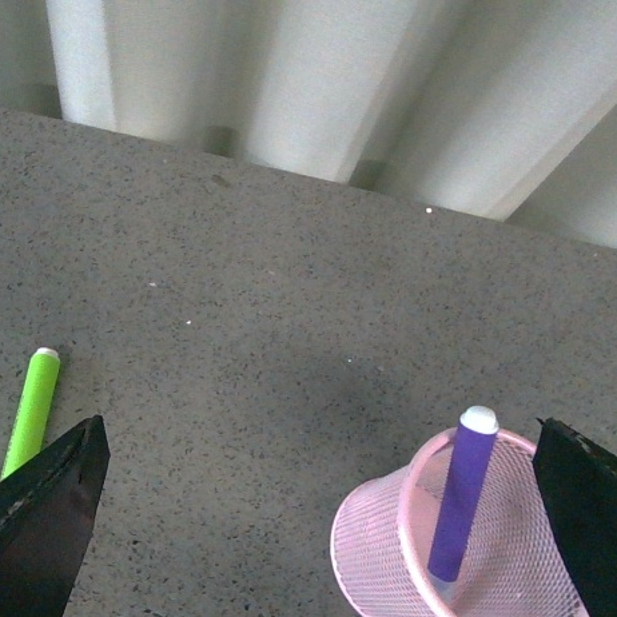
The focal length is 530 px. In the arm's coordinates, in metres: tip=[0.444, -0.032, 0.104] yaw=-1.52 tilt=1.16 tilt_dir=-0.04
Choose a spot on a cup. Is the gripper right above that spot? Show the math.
Cup: pixel (377, 562)
Where the gripper would land: (198, 605)
Error right in the picture ~ 0.071 m
Error up in the picture ~ 0.010 m
Picture right, in the arm's axes = (cos(yaw), sin(yaw)) = (cos(-1.52), sin(-1.52)) = (0.051, -0.999)
Picture up, in the arm's axes = (-sin(yaw), cos(yaw)) = (0.999, 0.051)
Move = error right * picture right + error up * picture up = 0.071 * (0.051, -0.999) + 0.010 * (0.999, 0.051) = (0.014, -0.070) m
Goal = tip + move = (0.444, -0.032) + (0.014, -0.070) = (0.458, -0.102) m
Distance to move = sqrt(0.014**2 + (-0.070)**2) = 0.071 m
Lined up (within 0.02 m)? 0.071 >= 0.02, so no
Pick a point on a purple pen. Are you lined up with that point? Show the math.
Purple pen: pixel (460, 505)
Where the gripper would land: (198, 605)
Error right in the picture ~ 0.100 m
Error up in the picture ~ 0.030 m
Picture right, in the arm's axes = (cos(yaw), sin(yaw)) = (cos(-1.52), sin(-1.52)) = (0.051, -0.999)
Picture up, in the arm's axes = (-sin(yaw), cos(yaw)) = (0.999, 0.051)
Move = error right * picture right + error up * picture up = 0.100 * (0.051, -0.999) + 0.030 * (0.999, 0.051) = (0.035, -0.098) m
Goal = tip + move = (0.444, -0.032) + (0.035, -0.098) = (0.479, -0.130) m
Distance to move = sqrt(0.035**2 + (-0.098)**2) = 0.104 m
Lined up (within 0.02 m)? 0.104 >= 0.02, so no
